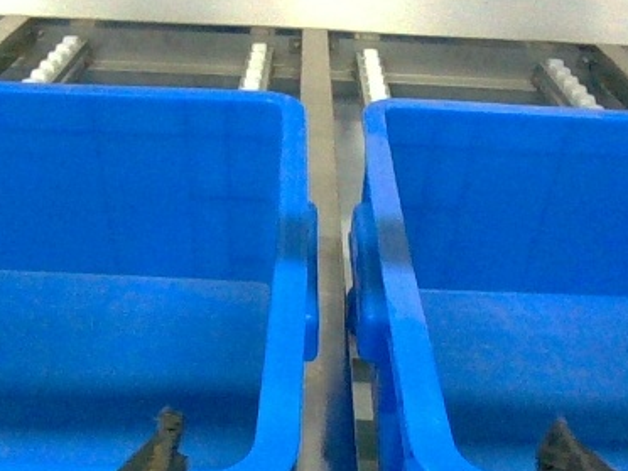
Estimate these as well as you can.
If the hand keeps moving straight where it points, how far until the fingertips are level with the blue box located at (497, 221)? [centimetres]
Close to 39.8 centimetres.

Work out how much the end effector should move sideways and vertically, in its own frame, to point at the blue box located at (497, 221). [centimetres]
Move the gripper 13.3 centimetres to the right and 13.6 centimetres down.

